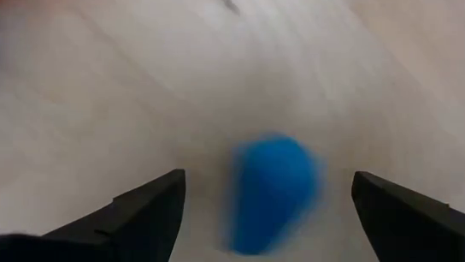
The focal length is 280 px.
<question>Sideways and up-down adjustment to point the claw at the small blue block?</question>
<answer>right: 0.3 cm and down: 2.0 cm</answer>
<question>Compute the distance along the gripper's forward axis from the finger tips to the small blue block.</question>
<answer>2.0 cm</answer>
